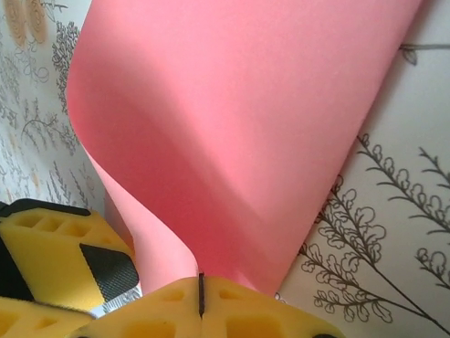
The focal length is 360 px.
> Sideways, where's the paper at pixel x=267, y=77 compared to the fingertips?
That's 0.014m to the right.
> How far is the paper at pixel x=267, y=77 from me, looking through this camera?
That's 0.076m.
